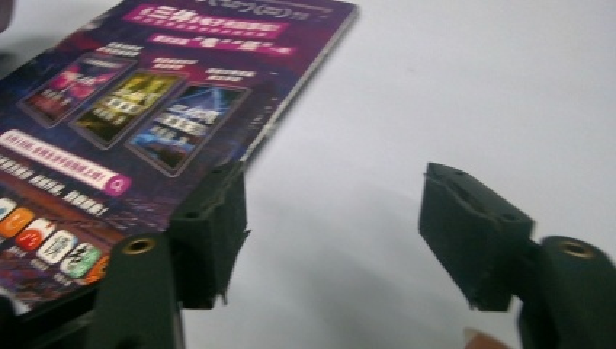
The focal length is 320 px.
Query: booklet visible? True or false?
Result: true
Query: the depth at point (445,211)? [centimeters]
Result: 8.4 centimeters
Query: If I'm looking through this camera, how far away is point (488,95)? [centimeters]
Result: 18.1 centimeters
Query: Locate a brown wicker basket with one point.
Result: brown wicker basket not found
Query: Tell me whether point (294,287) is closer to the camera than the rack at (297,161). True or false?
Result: can't see any rack
